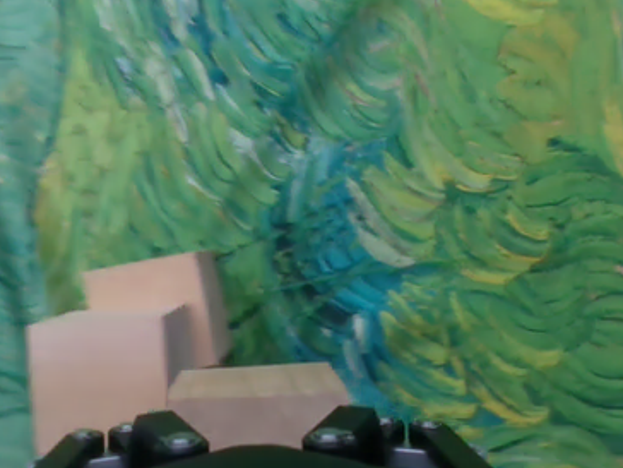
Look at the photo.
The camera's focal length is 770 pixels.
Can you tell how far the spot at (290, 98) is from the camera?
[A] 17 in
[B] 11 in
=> A
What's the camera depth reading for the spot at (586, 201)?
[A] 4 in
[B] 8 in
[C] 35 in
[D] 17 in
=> D
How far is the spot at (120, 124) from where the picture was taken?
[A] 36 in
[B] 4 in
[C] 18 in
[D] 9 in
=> C
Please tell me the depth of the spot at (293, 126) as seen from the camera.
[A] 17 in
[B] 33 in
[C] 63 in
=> A
